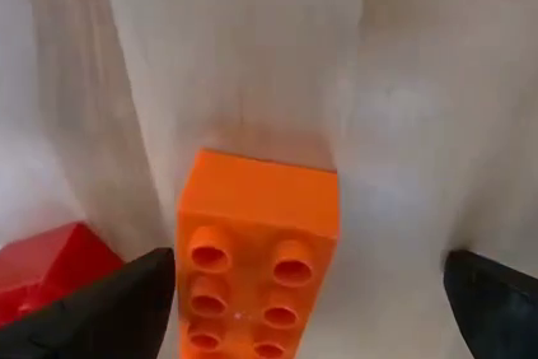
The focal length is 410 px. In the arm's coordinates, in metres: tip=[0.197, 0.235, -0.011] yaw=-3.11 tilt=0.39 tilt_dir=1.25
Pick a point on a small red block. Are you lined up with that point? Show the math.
Small red block: pixel (41, 276)
Going straight down, the gripper lands at: (316, 269)
Offset right in the image: about -0.061 m
Offset up in the image: about 0.014 m
Image right, in the arm's axes = (cos(yaw), sin(yaw)) = (cos(-3.11), sin(-3.11)) = (-1.000, -0.032)
Image up, in the arm's axes = (-sin(yaw), cos(yaw)) = (0.032, -1.000)
Move = offset right * image right + offset up * image up = -0.061 * (-1.000, -0.032) + 0.014 * (0.032, -1.000) = (0.061, -0.012) m
Target = tip + move = (0.197, 0.235) + (0.061, -0.012) = (0.258, 0.223) m
Length of the move = sqrt(0.061^2 + (-0.012)^2) = 0.062 m
Lined up (within 0.02 m)? 0.062 >= 0.02, so no
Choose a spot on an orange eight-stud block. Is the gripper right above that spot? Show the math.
Orange eight-stud block: pixel (257, 264)
Going straight down, the gripper lands at: (316, 269)
Offset right in the image: about -0.011 m
Offset up in the image: about 0.025 m
Image right, in the arm's axes = (cos(yaw), sin(yaw)) = (cos(-3.11), sin(-3.11)) = (-1.000, -0.032)
Image up, in the arm's axes = (-sin(yaw), cos(yaw)) = (0.032, -1.000)
Move = offset right * image right + offset up * image up = -0.011 * (-1.000, -0.032) + 0.025 * (0.032, -1.000) = (0.012, -0.025) m
Target = tip + move = (0.197, 0.235) + (0.012, -0.025) = (0.209, 0.210) m
Length of the move = sqrt(0.012^2 + (-0.025)^2) = 0.028 m
Lined up (within 0.02 m)? 0.028 >= 0.02, so no
